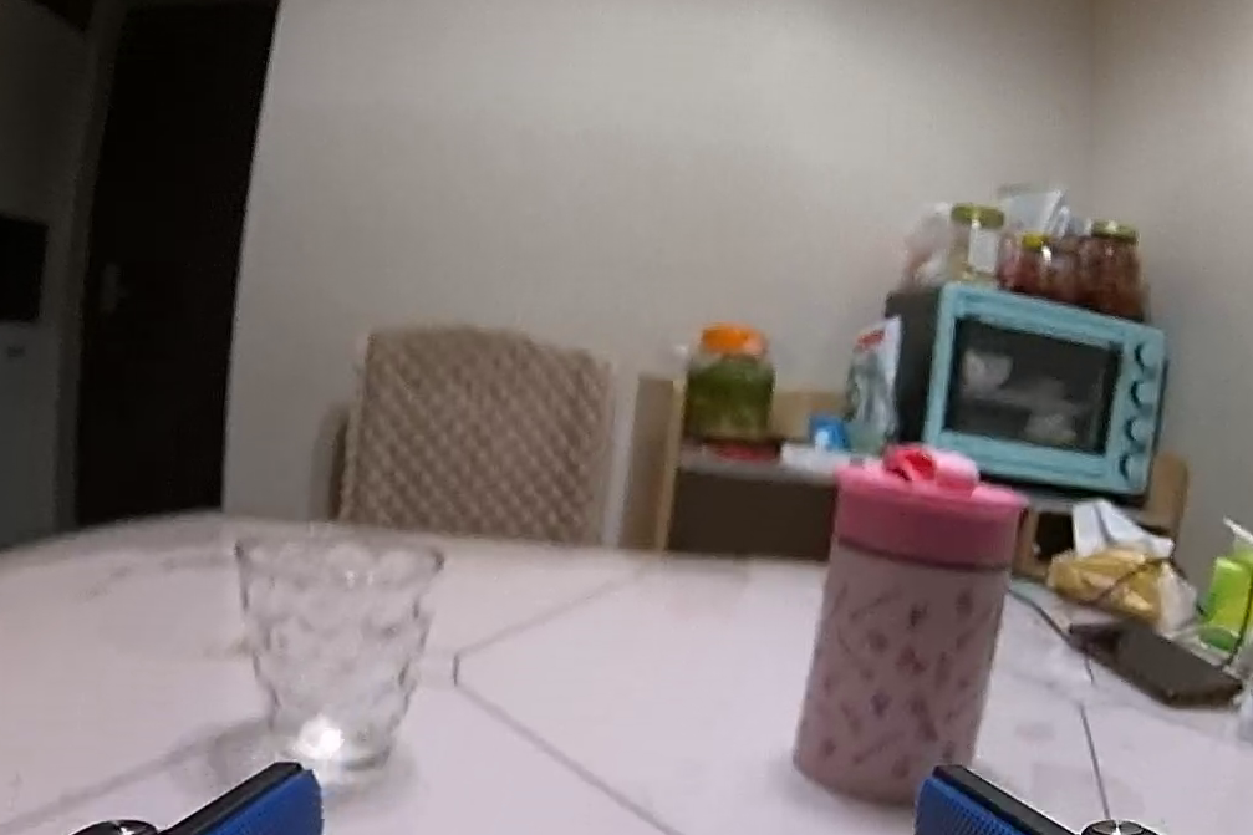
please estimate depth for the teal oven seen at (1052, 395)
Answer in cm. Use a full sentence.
From where the picture was taken, the teal oven seen at (1052, 395) is about 139.7cm away.
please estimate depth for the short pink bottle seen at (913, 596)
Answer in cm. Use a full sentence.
From where the picture was taken, the short pink bottle seen at (913, 596) is about 37.2cm away.
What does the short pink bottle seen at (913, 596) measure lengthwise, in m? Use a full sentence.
The maximum extent of the short pink bottle seen at (913, 596) is roughly 0.154m.
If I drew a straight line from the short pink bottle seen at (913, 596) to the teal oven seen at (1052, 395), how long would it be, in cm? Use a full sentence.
The segment joining the short pink bottle seen at (913, 596) and the teal oven seen at (1052, 395) has a length of 120.9cm.
